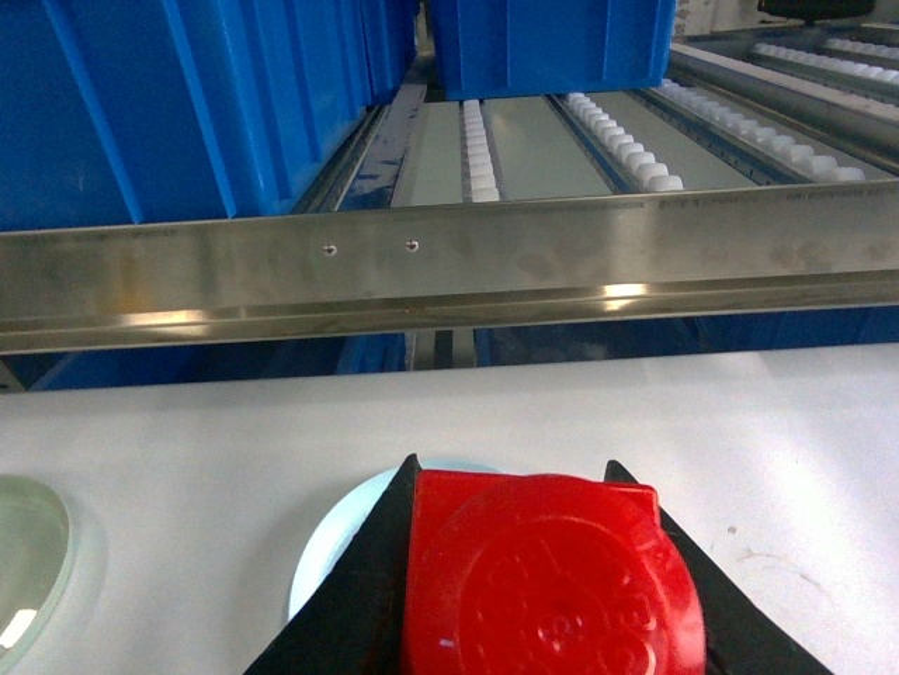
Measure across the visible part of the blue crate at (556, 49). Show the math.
Physical size ~ 31.8 cm
Opposite edges: (436, 49), (667, 49)
Size in pixels = 667 - 436 = 231 px
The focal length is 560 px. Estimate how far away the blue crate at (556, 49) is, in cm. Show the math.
Depth = focal length * physical size / size in pixels = 560 * 31.8 / 231 = 77.1 cm
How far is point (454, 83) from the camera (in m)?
0.793
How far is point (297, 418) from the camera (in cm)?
47.3
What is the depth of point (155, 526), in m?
0.403
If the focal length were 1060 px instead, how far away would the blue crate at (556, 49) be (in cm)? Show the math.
Depth = focal length * physical size / size in pixels = 1060 * 31.8 / 231 = 145.9 cm
